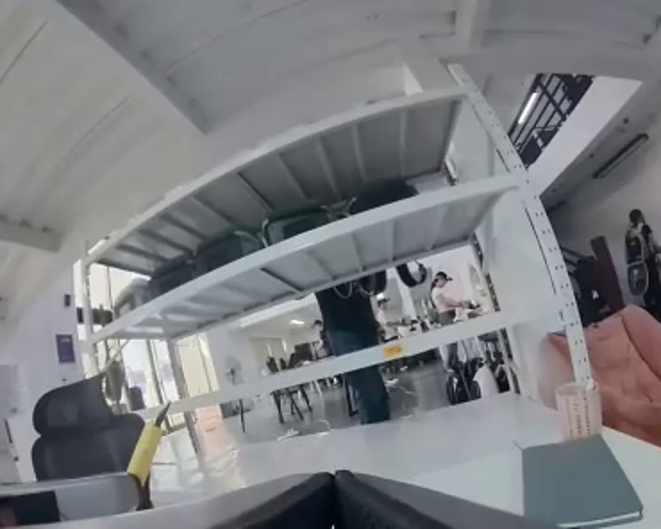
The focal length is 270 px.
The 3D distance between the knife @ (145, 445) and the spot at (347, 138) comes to 49 in.
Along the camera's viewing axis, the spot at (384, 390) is 54 in out.
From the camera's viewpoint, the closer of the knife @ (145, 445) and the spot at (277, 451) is the knife @ (145, 445).
